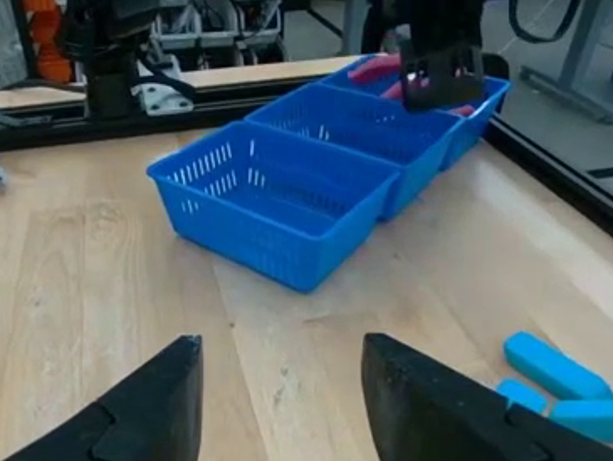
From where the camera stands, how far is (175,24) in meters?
2.08

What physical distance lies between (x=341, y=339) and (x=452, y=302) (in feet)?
0.28

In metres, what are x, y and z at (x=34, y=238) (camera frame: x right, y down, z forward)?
(-0.218, 0.005, 0.408)

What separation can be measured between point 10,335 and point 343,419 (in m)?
0.21

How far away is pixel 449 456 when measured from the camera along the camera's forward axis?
7.4cm

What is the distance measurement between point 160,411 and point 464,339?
0.996 ft

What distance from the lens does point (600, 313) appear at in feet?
1.22

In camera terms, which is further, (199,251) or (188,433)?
(199,251)

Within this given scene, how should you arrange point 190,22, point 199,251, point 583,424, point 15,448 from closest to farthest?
point 15,448 → point 583,424 → point 199,251 → point 190,22

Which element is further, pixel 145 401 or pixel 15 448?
pixel 15 448

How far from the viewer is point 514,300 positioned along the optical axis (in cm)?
37.8

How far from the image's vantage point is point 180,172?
16.34 inches

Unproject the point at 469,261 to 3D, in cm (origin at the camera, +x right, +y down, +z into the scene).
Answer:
(11.6, 2.3, 41.1)

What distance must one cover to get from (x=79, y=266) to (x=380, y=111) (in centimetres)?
29.3

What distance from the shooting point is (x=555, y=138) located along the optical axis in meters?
2.64

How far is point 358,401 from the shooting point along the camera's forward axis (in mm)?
300

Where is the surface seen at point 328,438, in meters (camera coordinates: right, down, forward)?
(0.011, 0.107, 0.278)

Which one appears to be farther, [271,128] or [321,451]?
[271,128]

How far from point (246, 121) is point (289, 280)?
0.16 meters

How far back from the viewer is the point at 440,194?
49.0cm

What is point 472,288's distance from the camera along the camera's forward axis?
1.266ft

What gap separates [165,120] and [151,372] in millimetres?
527

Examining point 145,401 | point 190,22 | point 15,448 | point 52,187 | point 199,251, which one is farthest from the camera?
point 190,22
